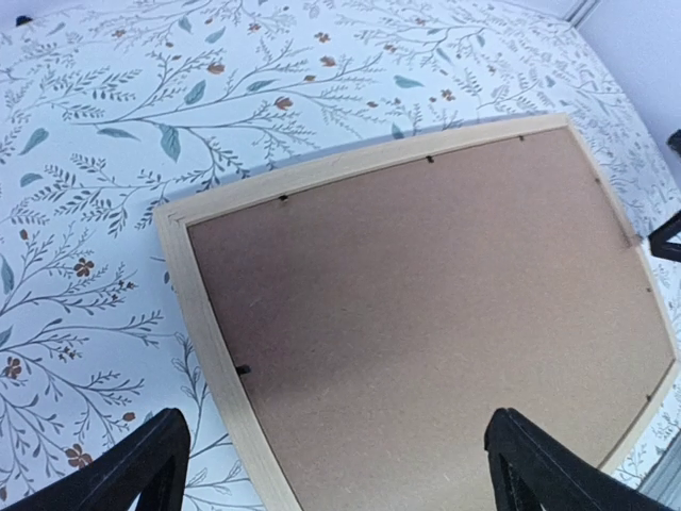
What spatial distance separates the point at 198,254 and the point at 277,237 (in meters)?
0.05

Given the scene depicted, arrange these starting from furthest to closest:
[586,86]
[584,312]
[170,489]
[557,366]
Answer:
[586,86]
[584,312]
[557,366]
[170,489]

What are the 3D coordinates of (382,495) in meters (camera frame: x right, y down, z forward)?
(0.027, 0.148, 0.184)

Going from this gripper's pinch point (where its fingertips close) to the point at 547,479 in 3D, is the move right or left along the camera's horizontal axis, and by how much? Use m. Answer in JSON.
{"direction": "right", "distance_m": 0.046}

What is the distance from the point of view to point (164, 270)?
0.717 ft

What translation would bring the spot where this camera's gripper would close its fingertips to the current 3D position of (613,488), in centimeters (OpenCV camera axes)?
(5.4, -0.5, -4.7)

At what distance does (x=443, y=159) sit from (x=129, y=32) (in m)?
0.33

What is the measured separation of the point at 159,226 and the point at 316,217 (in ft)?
0.34

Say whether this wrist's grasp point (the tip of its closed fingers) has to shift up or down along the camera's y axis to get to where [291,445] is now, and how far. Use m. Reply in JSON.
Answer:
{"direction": "down", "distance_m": 0.058}

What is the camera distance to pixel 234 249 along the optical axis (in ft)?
0.72

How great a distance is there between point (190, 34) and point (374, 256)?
0.28 m

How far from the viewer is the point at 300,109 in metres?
0.29

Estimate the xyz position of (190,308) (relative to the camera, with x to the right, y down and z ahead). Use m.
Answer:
(-0.087, 0.034, 0.201)

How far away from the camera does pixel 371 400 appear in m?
0.20

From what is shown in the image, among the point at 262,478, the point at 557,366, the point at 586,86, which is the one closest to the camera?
the point at 262,478

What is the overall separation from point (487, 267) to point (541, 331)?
0.226ft

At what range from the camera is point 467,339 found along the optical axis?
0.760 feet

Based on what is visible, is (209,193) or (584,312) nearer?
(209,193)

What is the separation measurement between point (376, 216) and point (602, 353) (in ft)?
0.80

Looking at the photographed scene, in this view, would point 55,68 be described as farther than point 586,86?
No

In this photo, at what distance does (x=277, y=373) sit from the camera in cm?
19.8

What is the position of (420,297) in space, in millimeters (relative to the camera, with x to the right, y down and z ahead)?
(55, 31, 235)

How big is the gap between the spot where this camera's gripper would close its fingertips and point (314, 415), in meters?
0.11

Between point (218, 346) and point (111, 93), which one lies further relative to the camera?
point (111, 93)

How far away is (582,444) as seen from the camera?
225mm

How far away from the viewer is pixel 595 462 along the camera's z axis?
222 mm

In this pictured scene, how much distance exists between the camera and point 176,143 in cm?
25.1
